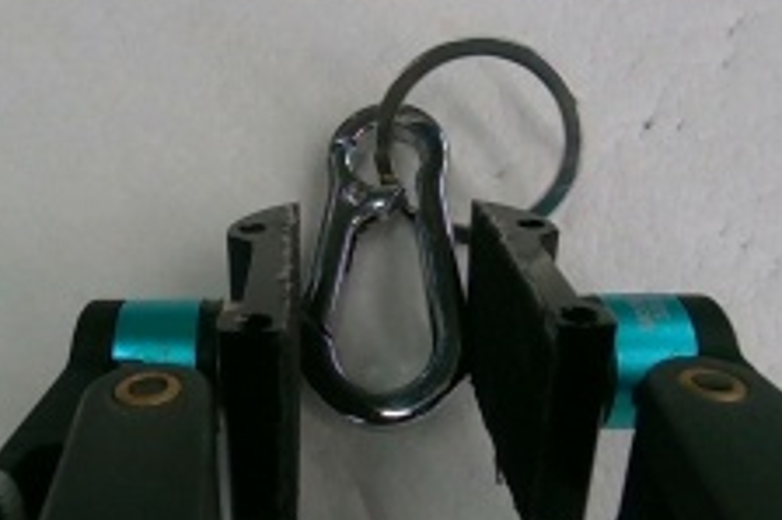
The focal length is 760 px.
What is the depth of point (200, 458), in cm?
6.4
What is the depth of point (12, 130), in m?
0.114
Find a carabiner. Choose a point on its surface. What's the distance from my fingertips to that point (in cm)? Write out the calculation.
Where the fingertips would meet: at (383, 354), depth ~ 11.2 cm
Carabiner: at (364, 204), depth ~ 10.1 cm
Ahead = object depth - fingertip depth = 10.1 - 11.2 = -1.1 cm
Right of the fingertips ~ -0.3 cm
Down from the fingertips ~ -2.1 cm
Distance = sqrt(ahead**2 + right**2 + down**2) = sqrt((-1.1)**2 + (-0.3)**2 + (-2.1)**2) = 2.4 cm
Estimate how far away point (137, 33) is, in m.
0.120
